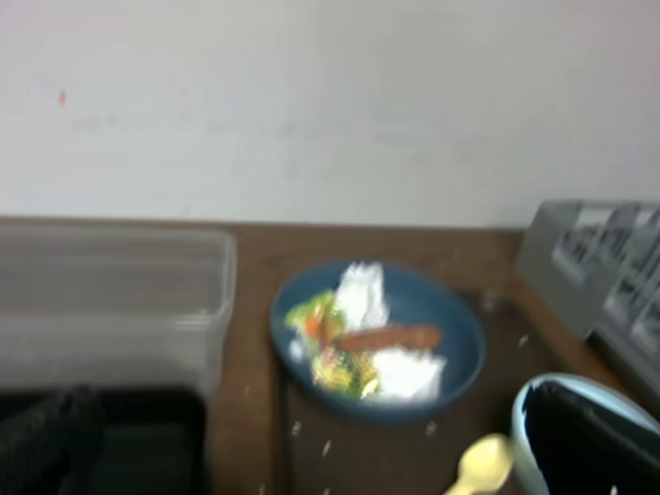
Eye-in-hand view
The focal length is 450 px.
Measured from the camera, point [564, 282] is 54.5 centimeters away.
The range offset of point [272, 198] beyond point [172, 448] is 30.0 centimeters.
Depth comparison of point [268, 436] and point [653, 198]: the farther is point [653, 198].
